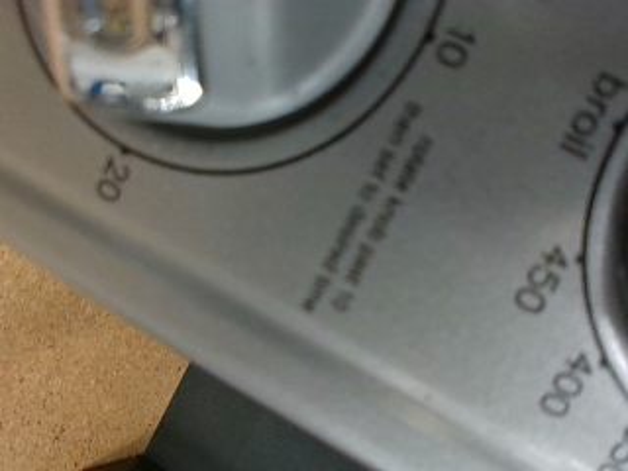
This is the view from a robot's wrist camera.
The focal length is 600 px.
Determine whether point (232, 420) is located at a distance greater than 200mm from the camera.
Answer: Yes.
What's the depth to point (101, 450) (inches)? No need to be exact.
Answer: 16in.
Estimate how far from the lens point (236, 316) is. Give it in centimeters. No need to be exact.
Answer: 6cm.
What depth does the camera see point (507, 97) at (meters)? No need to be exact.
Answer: 0.05m.
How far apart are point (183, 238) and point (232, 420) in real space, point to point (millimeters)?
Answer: 423mm.
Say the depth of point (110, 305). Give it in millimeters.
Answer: 62mm.
